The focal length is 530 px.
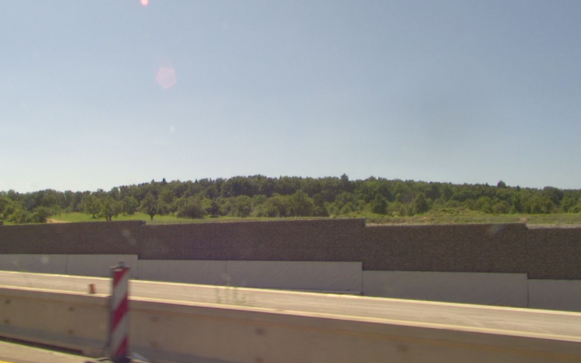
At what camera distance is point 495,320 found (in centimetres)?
2462

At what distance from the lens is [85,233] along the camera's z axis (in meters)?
48.5

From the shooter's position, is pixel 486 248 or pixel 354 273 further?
pixel 354 273

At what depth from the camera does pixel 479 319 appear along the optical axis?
24.7m

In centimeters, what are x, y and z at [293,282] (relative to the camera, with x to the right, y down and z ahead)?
(17, 735, 3978)

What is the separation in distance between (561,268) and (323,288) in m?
14.6

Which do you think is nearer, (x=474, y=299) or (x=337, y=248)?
(x=474, y=299)

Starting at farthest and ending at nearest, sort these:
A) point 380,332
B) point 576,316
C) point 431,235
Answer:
point 431,235 → point 576,316 → point 380,332

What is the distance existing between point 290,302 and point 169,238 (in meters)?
19.3

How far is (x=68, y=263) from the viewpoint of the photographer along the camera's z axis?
160ft

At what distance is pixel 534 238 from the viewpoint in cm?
3468

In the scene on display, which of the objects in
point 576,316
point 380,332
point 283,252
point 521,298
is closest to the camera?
point 380,332

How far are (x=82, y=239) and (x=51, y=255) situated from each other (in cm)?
436

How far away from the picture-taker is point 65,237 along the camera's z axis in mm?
49491

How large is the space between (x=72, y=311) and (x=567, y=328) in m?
21.9

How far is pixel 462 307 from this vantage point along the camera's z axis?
3036 centimetres

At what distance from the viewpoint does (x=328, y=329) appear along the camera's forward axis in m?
18.8

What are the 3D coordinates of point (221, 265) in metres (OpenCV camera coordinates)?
(-5.63, 6.56, 42.23)

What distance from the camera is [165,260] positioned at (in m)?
44.3

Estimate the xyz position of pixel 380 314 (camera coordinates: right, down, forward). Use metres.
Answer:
(3.98, 5.84, 24.44)

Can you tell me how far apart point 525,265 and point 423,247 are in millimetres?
5909

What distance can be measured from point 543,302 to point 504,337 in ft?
53.6

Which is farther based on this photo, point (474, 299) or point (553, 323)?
point (474, 299)
